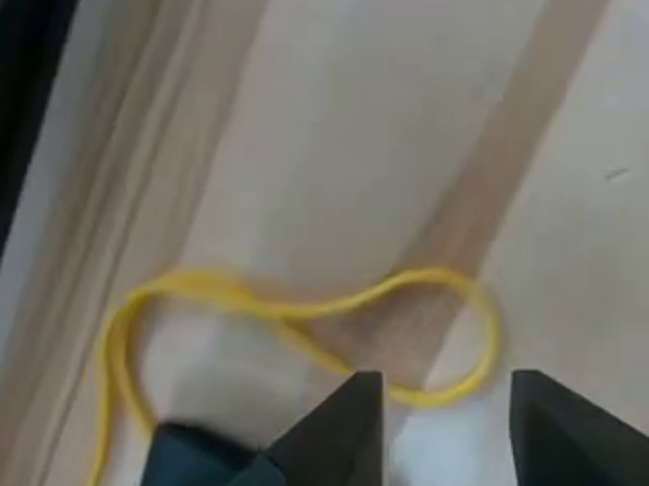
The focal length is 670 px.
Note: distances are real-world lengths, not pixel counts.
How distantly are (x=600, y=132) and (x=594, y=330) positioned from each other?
0.038 meters

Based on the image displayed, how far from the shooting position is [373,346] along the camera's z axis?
5.39 inches

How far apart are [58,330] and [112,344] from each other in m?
0.014

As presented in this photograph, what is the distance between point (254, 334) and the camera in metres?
0.143

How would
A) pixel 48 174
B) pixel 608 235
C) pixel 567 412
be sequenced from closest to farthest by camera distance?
1. pixel 567 412
2. pixel 608 235
3. pixel 48 174

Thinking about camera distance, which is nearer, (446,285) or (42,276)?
(446,285)

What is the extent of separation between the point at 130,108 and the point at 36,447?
3.23 inches

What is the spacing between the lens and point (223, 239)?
0.464ft

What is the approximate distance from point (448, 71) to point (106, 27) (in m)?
0.069

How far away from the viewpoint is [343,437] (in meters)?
0.077

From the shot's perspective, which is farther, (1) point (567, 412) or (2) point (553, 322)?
(2) point (553, 322)

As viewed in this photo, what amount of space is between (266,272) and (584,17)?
3.07 inches

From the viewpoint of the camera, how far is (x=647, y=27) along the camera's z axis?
0.117 m

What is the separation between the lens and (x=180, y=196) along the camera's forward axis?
0.142 metres

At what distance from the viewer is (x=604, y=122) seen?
120 mm

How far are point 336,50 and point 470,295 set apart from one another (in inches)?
2.13

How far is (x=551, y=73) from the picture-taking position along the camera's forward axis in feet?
0.399

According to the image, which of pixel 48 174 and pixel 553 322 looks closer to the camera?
pixel 553 322

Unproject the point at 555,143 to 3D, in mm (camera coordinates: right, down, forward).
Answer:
(43, -19, 123)

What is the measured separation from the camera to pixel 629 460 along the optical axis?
0.224 ft

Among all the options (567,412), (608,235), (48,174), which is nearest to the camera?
(567,412)

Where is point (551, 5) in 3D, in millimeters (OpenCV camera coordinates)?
(41, -43, 120)

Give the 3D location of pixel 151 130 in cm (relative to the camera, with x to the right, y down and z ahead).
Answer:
(-3.5, -2.3, 14.1)
